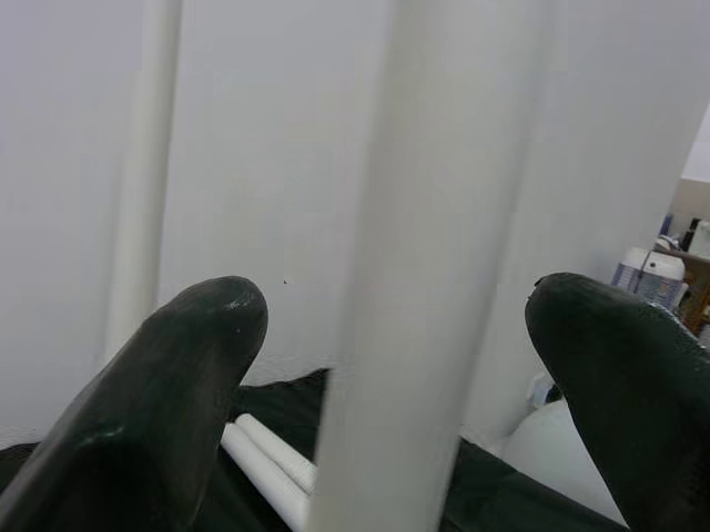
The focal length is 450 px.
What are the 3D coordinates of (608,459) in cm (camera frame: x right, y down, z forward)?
(4.0, 3.1, 7.2)

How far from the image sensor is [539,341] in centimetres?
9.2

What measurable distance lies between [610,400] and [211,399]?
0.214 feet

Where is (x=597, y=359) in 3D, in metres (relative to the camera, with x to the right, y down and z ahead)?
(0.041, 0.017, 0.077)

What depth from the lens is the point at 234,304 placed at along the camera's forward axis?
0.273 feet

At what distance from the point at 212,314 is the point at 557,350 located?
0.209ft

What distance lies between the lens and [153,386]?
6.0 centimetres

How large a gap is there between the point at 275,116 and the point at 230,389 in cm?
49.0

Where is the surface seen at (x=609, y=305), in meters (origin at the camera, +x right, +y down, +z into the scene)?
(0.044, 0.007, 0.080)

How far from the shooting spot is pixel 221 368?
78 millimetres

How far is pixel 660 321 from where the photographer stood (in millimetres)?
72

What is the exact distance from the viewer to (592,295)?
84 mm

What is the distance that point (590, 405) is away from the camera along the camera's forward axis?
0.252 feet

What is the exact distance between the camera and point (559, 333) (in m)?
0.086

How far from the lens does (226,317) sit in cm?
7.9
